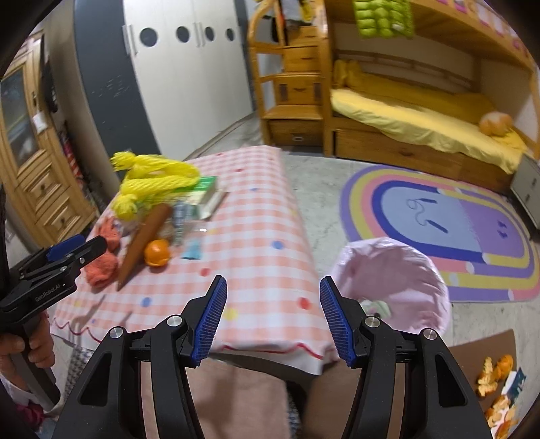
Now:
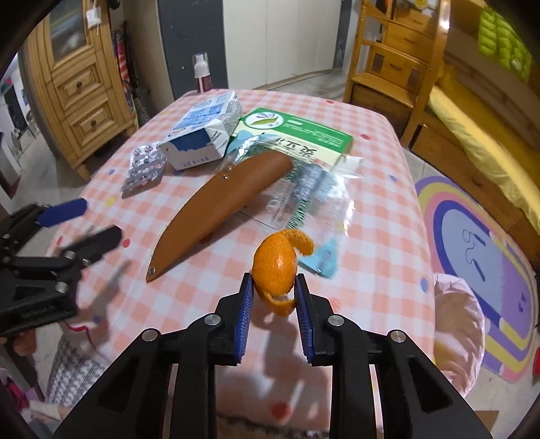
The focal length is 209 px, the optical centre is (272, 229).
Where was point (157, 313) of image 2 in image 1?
[122, 304]
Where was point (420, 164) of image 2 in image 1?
[347, 165]
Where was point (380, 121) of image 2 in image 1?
[259, 150]
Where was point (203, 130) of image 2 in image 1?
hidden
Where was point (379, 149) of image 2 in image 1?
[248, 174]
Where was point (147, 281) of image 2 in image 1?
[117, 290]
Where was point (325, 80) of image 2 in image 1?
[248, 126]
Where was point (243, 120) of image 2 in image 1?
hidden
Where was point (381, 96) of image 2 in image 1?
[293, 121]
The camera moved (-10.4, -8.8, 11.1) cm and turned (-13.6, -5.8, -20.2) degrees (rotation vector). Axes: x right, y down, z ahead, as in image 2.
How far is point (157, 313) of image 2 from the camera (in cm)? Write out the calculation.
Same point in image 1: (122, 304)
Lens distortion: too large to triangulate
Estimated depth ≈ 13.0 cm
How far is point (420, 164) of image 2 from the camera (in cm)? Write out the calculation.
Same point in image 1: (347, 165)
Lens distortion: too large to triangulate
Estimated depth ≈ 93.1 cm
